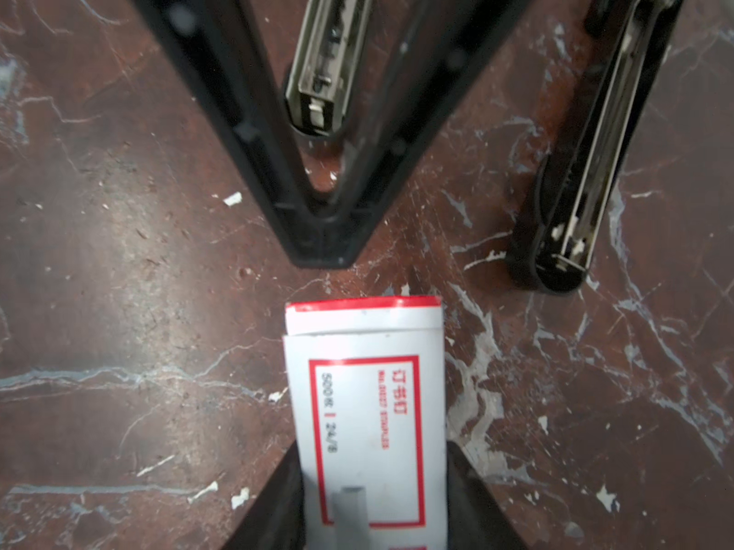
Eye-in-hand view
Question: So which is further, the black stapler at column 318, row 71 or the staples at column 365, row 419?
Answer: The black stapler is further away.

Question: Now find how far the black stapler at column 318, row 71 is from the staples at column 365, row 419. Give it in inches.
Answer: It comes to 4.5 inches.

Question: Is the red-brown marble counter at column 84, row 238 less than 2 inches out from the lens?
Answer: Nope

Question: the depth at the surface at column 106, row 24? Give it in inches.
Answer: 5.2 inches.

Question: Quick one: depth of the surface at column 608, row 275? Give it in inches.
Answer: 6.3 inches, roughly.

Question: How far into the scene is the surface at column 562, row 64, counting from the camera? Give it in inches.
Answer: Roughly 6.4 inches.

Question: Is the surface at column 597, row 290 at a shallower depth than the surface at column 47, row 107?
Answer: Nope

Question: quick q: the surface at column 216, row 403 farther from cam than the surface at column 688, row 290?
Answer: Nope

